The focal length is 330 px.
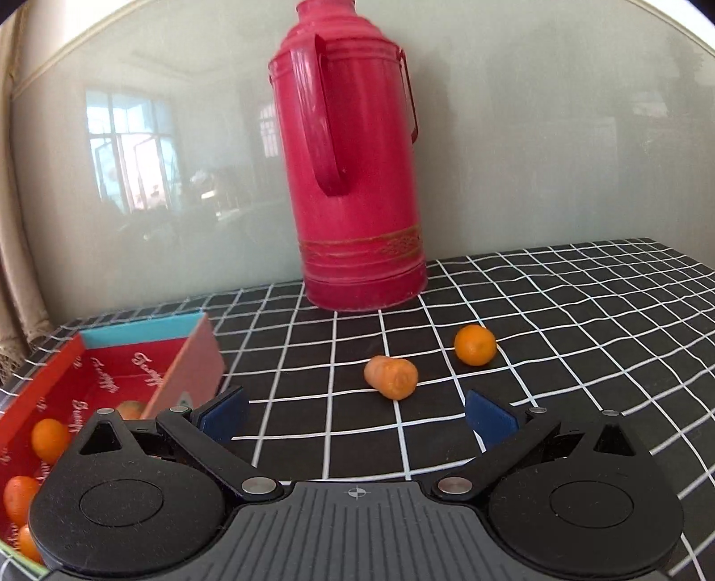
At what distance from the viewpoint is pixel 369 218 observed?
31.8cm

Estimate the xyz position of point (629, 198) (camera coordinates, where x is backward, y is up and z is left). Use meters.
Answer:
(-0.439, 0.206, -0.509)

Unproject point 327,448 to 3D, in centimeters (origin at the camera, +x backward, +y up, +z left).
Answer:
(-19.4, -8.7, 1.8)

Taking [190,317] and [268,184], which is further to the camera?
[268,184]

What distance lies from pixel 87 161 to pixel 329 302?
0.50m

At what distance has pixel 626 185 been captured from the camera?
430 mm

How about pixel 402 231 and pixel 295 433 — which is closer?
pixel 295 433

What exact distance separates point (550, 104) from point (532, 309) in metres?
0.35

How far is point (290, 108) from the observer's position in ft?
0.90

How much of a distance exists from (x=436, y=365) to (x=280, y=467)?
5.47 inches

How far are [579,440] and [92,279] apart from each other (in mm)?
688

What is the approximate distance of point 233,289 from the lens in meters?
0.49

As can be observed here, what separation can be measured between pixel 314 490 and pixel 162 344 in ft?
0.89

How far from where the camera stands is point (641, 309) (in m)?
0.26

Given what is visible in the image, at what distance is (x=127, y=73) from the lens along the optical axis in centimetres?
33.8

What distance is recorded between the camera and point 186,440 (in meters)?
0.07

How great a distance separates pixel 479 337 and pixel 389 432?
0.10m

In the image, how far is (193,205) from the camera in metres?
0.44

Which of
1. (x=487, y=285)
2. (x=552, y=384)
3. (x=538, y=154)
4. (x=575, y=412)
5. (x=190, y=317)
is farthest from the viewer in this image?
(x=538, y=154)

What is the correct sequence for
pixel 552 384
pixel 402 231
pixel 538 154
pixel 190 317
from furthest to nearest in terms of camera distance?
pixel 538 154 > pixel 402 231 > pixel 190 317 > pixel 552 384

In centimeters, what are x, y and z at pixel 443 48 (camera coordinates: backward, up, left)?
(-35.5, 37.0, -12.3)

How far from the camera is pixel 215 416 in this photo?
0.10 meters

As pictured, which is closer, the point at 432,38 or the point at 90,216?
the point at 432,38
